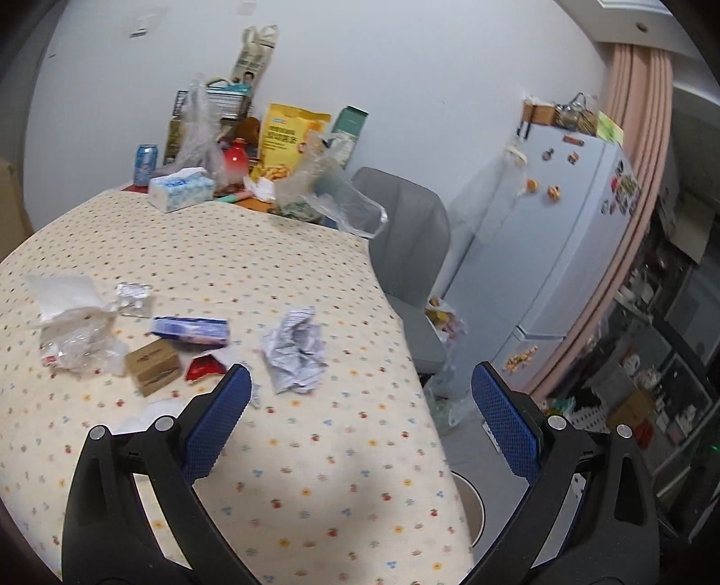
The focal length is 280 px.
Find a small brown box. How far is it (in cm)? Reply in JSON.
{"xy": [152, 367], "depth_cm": 17.0}
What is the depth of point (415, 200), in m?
1.066
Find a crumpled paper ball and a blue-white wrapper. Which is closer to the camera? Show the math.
Crumpled paper ball: at (295, 351), depth ≈ 24.0 cm
Blue-white wrapper: at (191, 330), depth ≈ 20.4 cm
Compare the depths: 20.4 < 24.0
Closer: blue-white wrapper
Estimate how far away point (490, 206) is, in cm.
116.1
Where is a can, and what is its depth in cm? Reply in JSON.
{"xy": [146, 164], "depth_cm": 50.0}
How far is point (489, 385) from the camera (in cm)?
9.0
